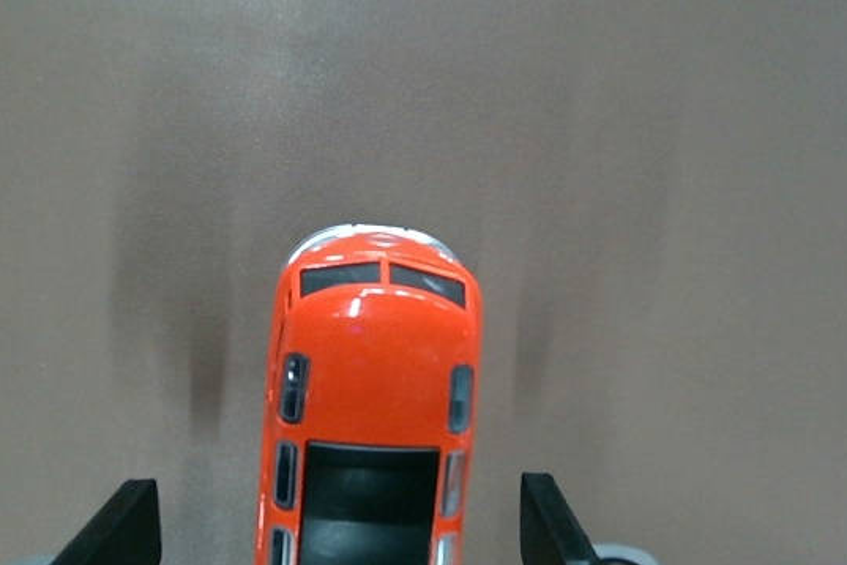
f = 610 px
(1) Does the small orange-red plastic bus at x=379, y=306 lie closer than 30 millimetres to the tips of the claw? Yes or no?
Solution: No.
